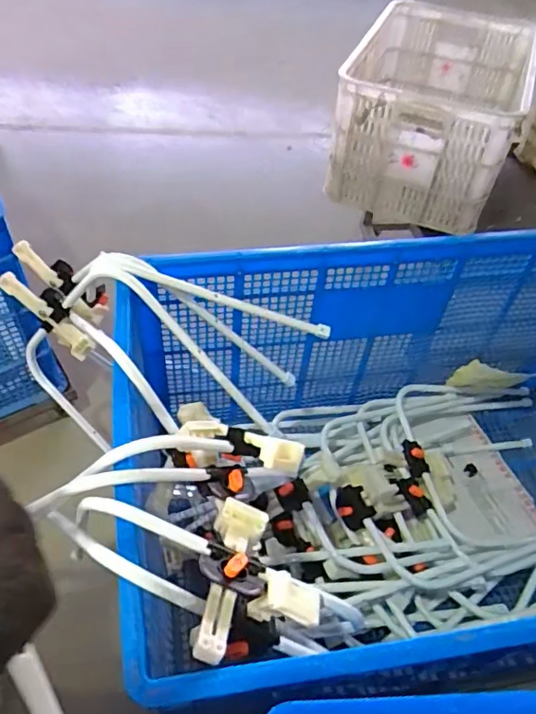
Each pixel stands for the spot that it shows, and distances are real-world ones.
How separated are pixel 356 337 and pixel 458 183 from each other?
1.629ft

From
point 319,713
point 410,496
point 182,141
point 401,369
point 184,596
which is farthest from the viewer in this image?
point 182,141

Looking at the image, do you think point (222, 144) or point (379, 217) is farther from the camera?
point (222, 144)

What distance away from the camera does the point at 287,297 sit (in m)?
1.07

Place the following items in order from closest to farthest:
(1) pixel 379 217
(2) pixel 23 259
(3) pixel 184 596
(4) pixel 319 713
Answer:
(4) pixel 319 713
(3) pixel 184 596
(2) pixel 23 259
(1) pixel 379 217

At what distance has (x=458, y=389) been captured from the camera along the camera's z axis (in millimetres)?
1441

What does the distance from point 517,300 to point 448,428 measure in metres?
0.37

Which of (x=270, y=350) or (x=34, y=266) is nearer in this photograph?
(x=34, y=266)

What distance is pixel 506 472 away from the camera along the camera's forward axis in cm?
138.3

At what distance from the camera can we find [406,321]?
3.950 feet

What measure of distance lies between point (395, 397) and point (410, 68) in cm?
111.3

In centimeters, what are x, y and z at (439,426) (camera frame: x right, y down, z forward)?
(44.2, 17.8, 140.9)

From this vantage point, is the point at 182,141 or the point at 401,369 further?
the point at 182,141

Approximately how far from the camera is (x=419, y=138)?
4.273 feet

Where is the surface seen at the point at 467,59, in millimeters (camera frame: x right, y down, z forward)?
(608, -911, 1665)

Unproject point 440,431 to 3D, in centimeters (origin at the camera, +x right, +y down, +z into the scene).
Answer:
(44.3, 19.2, 140.5)

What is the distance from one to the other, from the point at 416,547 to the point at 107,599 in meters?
0.71

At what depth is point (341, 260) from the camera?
40.36 inches

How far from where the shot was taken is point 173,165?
2.59 meters

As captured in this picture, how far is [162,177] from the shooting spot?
8.648 ft

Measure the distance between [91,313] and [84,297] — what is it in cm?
3.4

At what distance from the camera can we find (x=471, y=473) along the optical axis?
1.38 meters

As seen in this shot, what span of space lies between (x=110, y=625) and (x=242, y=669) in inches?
31.01
